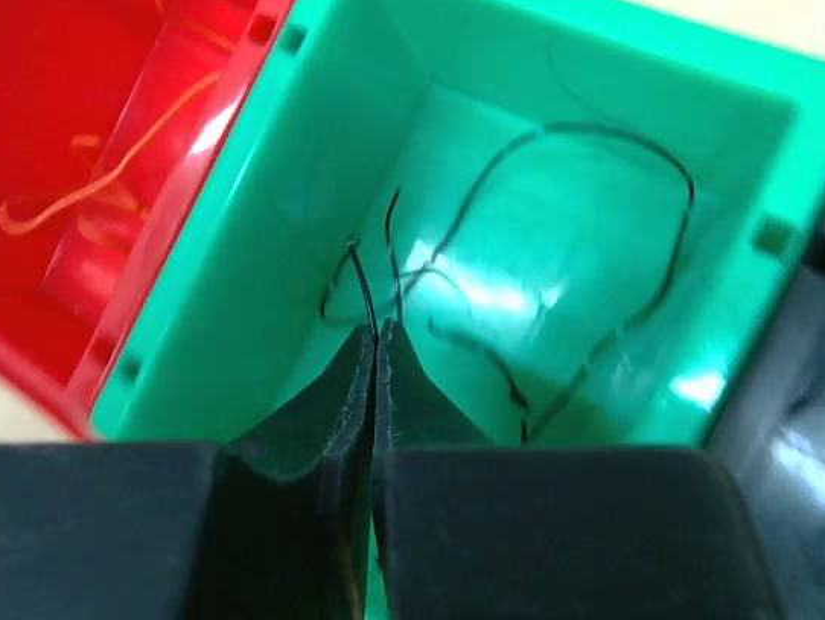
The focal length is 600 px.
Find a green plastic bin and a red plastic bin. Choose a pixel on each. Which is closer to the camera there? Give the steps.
Green plastic bin: at (471, 60), depth ~ 17.4 cm
Red plastic bin: at (92, 14), depth ~ 22.0 cm
Comparison: 17.4 < 22.0
Answer: green plastic bin
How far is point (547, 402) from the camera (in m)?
0.189
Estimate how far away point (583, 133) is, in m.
0.186
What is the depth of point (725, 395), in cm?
11.0
